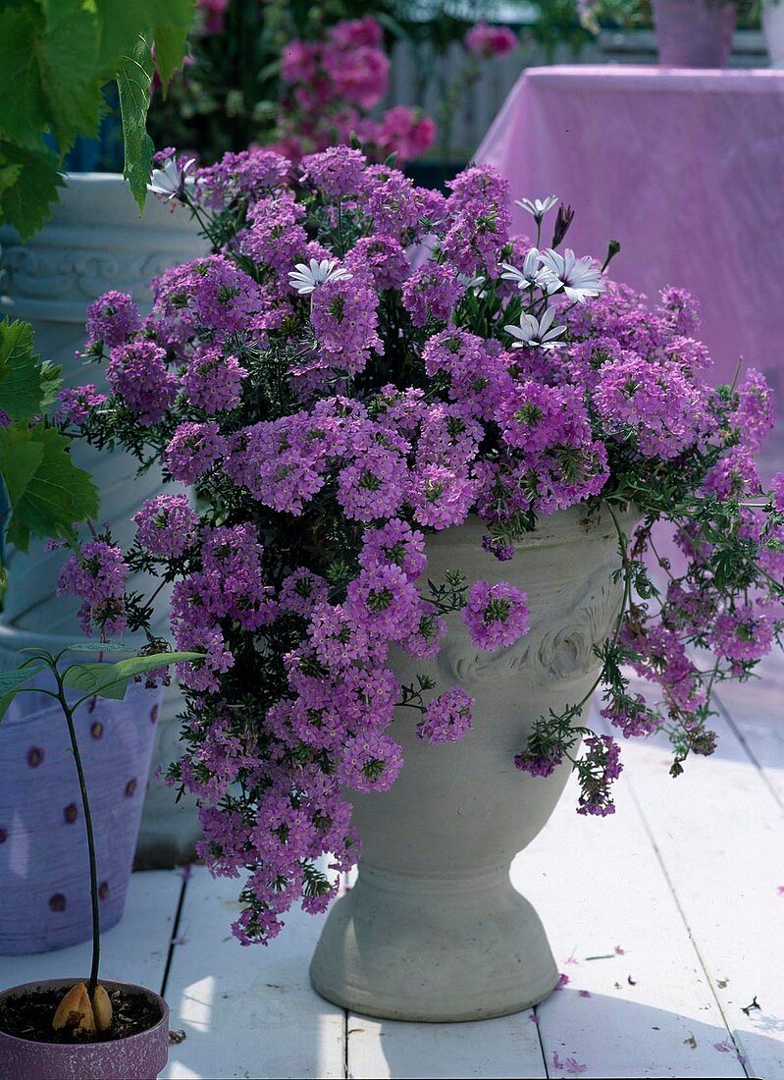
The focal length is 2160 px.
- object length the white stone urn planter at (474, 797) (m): 0.42
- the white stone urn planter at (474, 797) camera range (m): 1.66
